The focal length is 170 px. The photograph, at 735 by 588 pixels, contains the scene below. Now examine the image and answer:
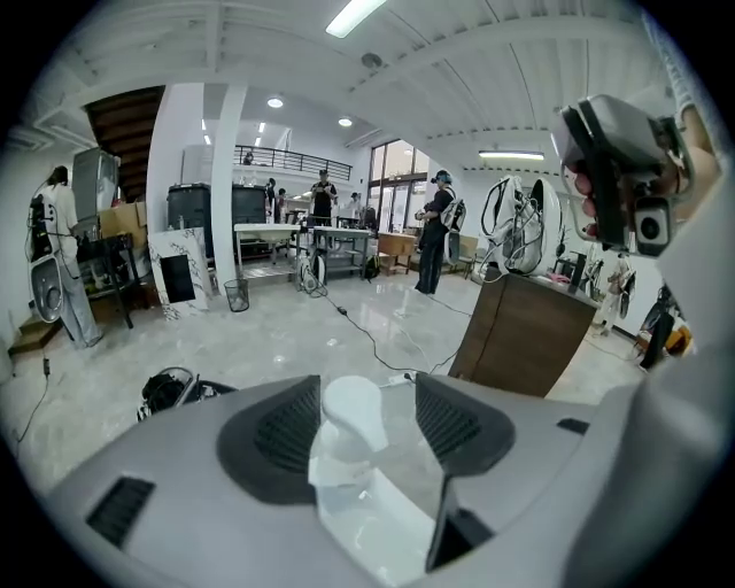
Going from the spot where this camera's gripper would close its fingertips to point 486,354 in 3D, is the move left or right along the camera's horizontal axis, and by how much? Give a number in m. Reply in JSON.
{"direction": "right", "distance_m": 0.518}

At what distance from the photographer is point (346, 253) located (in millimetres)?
2717

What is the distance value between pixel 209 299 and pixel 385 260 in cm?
283.1

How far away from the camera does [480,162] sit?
3.216 meters

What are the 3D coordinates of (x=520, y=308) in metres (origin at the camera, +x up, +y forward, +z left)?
(-0.058, 0.544, -0.589)

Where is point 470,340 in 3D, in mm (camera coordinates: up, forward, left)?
(-224, 738, -481)

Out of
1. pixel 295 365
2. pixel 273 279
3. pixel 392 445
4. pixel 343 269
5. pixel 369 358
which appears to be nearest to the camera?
pixel 392 445

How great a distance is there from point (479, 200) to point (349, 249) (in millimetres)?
3870

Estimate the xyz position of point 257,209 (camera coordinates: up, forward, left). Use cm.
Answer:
(116.2, 202.8, 153.3)

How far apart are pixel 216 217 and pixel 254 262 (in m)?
0.768

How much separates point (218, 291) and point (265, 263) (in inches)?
27.68

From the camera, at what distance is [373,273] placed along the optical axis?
2936mm

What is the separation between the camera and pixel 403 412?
792 millimetres

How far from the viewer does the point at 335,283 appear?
8.388 feet

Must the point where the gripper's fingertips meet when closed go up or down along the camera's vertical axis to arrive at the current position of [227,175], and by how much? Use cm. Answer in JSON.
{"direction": "up", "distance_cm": 135.4}

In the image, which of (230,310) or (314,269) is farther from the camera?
(314,269)

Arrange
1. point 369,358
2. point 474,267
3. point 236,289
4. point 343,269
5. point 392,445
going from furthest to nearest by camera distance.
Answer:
point 474,267 > point 343,269 > point 236,289 > point 369,358 > point 392,445

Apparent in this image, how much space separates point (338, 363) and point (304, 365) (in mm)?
217

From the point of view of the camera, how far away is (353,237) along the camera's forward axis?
2484 millimetres

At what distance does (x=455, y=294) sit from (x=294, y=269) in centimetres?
243.6

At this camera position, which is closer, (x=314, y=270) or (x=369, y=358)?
(x=369, y=358)

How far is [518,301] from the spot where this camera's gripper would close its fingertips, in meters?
0.719

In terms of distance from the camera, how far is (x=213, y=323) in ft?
4.095

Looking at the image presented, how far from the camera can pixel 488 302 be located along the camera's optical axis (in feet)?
2.112

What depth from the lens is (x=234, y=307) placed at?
1490 mm

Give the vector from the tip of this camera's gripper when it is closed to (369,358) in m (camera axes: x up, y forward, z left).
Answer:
(-0.404, 1.052, 0.003)

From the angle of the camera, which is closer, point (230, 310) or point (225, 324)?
point (225, 324)
